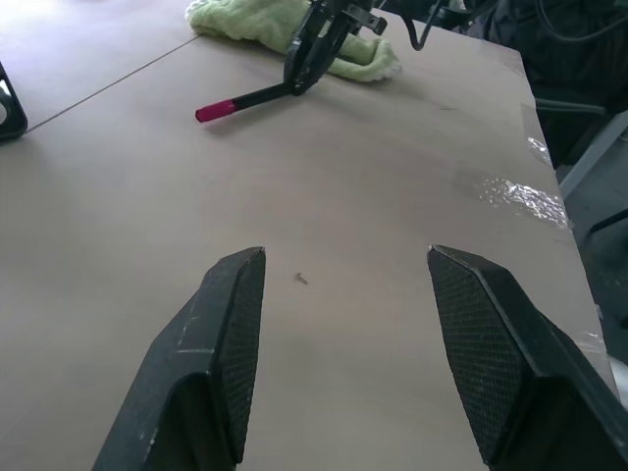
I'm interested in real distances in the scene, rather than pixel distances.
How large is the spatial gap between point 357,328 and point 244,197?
0.357 ft

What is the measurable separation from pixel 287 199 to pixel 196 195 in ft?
0.181

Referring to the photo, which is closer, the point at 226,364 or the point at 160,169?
the point at 226,364

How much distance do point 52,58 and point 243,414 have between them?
0.361 metres

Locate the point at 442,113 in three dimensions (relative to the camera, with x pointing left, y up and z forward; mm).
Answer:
(-127, 125, 385)

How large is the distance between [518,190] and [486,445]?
29.1 cm

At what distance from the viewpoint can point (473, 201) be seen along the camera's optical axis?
0.291 m

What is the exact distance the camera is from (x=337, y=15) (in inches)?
12.26

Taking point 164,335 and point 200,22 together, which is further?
point 200,22

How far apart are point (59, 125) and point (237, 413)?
266mm

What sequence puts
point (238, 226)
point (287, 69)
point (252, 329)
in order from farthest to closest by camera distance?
point (287, 69), point (238, 226), point (252, 329)

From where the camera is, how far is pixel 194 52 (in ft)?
1.226

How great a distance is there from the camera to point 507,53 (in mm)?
597

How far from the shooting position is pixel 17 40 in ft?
1.055

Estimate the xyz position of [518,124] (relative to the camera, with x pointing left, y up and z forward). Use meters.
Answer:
(-0.216, 0.122, 0.406)

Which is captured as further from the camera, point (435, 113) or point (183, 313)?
point (435, 113)

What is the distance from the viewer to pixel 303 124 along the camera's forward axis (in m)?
0.316

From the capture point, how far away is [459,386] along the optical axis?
82mm

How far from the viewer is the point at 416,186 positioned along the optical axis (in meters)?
0.287

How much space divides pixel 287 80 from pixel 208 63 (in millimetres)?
86

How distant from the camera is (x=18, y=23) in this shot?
34.3cm

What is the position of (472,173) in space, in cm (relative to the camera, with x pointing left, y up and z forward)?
(-13.1, 5.4, 31.9)

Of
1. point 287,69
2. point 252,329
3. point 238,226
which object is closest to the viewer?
point 252,329
